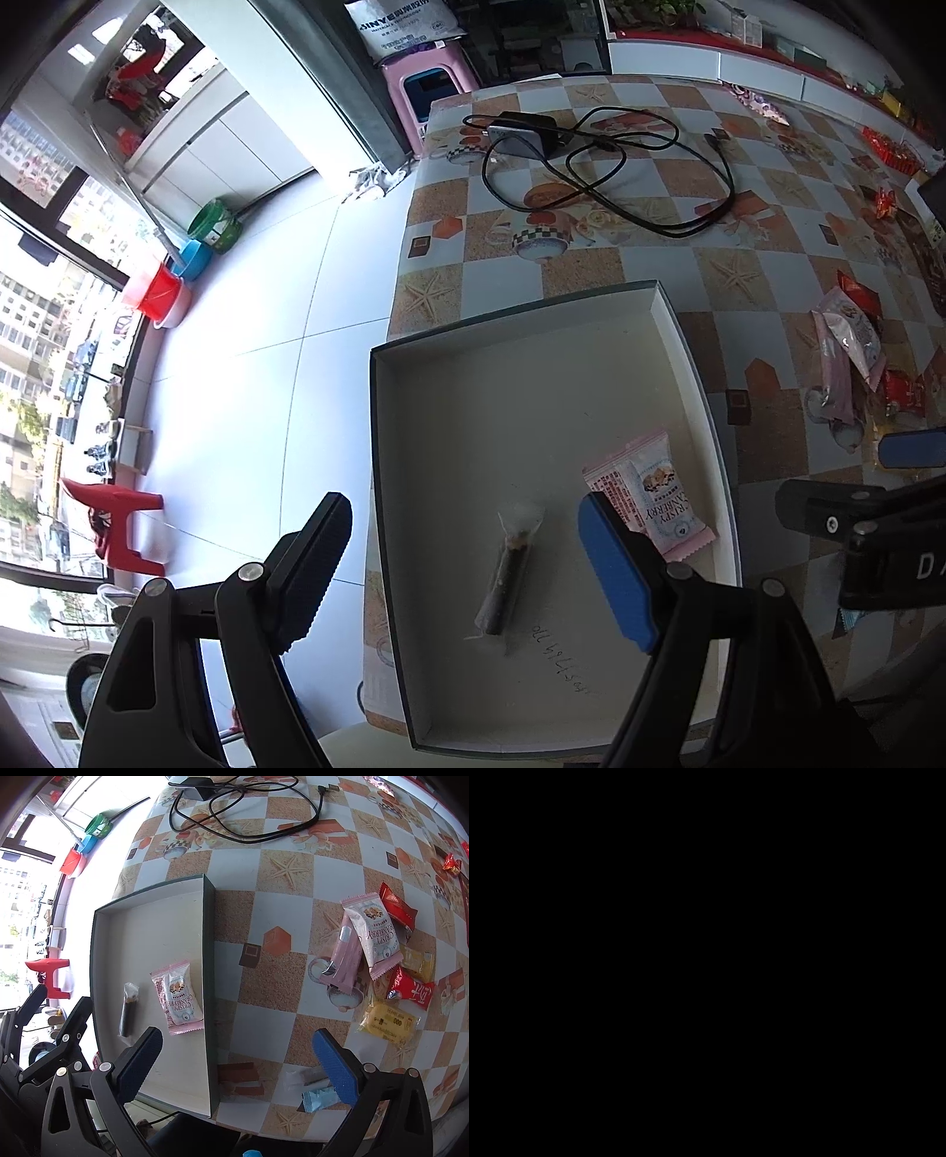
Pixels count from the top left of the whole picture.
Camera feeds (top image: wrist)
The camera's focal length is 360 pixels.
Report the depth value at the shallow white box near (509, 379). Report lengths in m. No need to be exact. 0.26
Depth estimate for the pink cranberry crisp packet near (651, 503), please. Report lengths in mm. 186
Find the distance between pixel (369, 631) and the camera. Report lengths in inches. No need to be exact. 9
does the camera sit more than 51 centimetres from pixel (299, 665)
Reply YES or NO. YES
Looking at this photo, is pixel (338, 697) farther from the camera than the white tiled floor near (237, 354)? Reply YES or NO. NO
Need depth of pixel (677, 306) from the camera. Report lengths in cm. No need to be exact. 24
